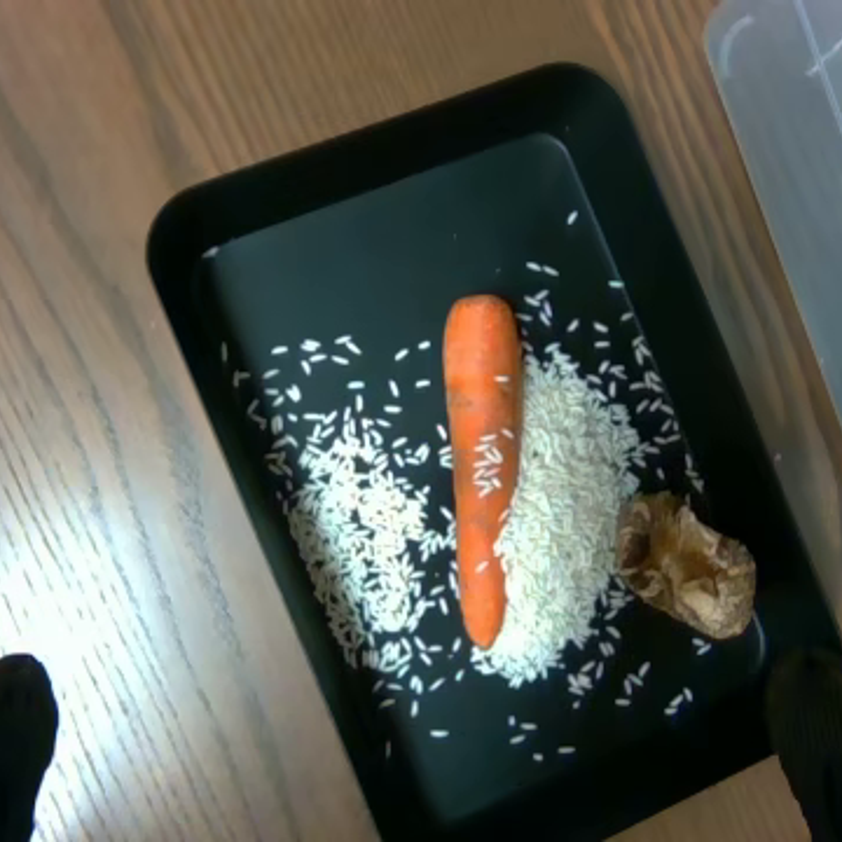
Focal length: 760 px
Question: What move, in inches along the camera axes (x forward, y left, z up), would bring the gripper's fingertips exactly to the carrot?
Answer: (7.7, -1.1, 2.3)

